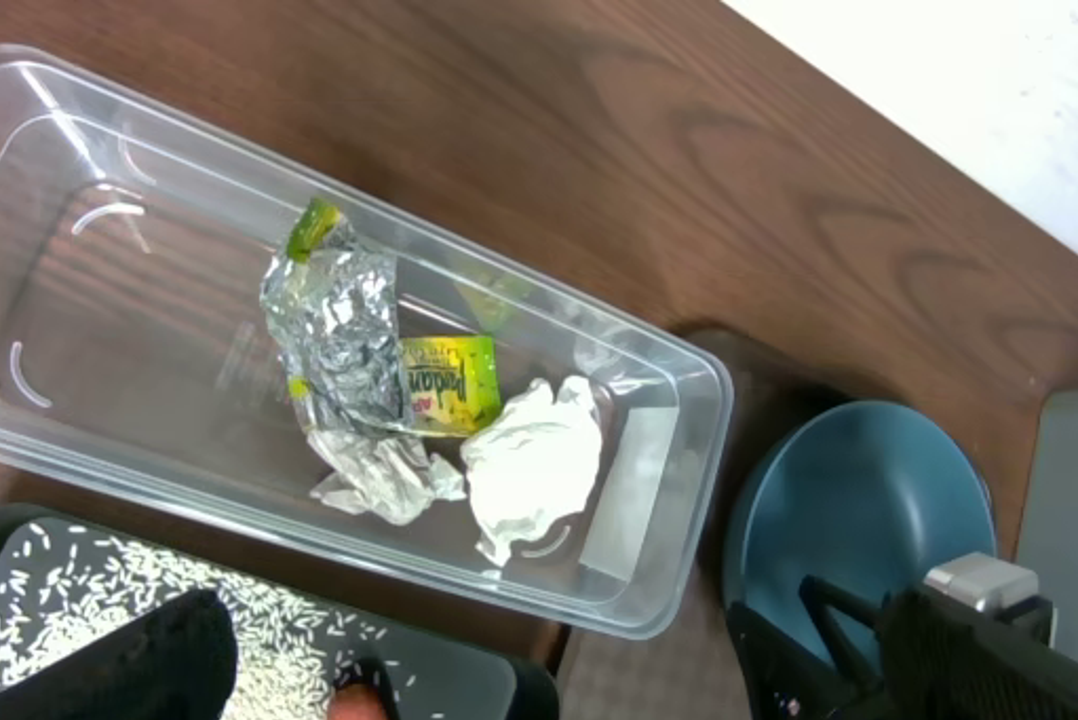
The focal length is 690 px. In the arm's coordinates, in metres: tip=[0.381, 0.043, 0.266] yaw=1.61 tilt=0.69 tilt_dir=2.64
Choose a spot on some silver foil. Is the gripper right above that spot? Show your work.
Silver foil: pixel (328, 296)
Where the gripper would land: (342, 507)
Gap right in the image ~ -0.017 m
Gap up in the image ~ 0.087 m
Image right, in the arm's axes = (cos(yaw), sin(yaw)) = (cos(1.61), sin(1.61)) = (-0.039, 0.999)
Image up, in the arm's axes = (-sin(yaw), cos(yaw)) = (-0.999, -0.039)
Move = gap right * image right + gap up * image up = -0.017 * (-0.039, 0.999) + 0.087 * (-0.999, -0.039) = (-0.086, -0.020) m
Target = tip + move = (0.381, 0.043) + (-0.086, -0.020) = (0.295, 0.023) m
Distance to move = sqrt((-0.086)**2 + (-0.020)**2) = 0.088 m
Lined up (within 0.02 m)? 0.088 >= 0.02, so no
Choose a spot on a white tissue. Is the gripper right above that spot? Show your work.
White tissue: pixel (530, 457)
Where the gripper would land: (342, 507)
Gap right in the image ~ 0.090 m
Gap up in the image ~ 0.024 m
Image right, in the arm's axes = (cos(yaw), sin(yaw)) = (cos(1.61), sin(1.61)) = (-0.039, 0.999)
Image up, in the arm's axes = (-sin(yaw), cos(yaw)) = (-0.999, -0.039)
Move = gap right * image right + gap up * image up = 0.090 * (-0.039, 0.999) + 0.024 * (-0.999, -0.039) = (-0.027, 0.089) m
Target = tip + move = (0.381, 0.043) + (-0.027, 0.089) = (0.354, 0.132) m
Distance to move = sqrt((-0.027)**2 + 0.089**2) = 0.093 m
Lined up (within 0.02 m)? 0.093 >= 0.02, so no
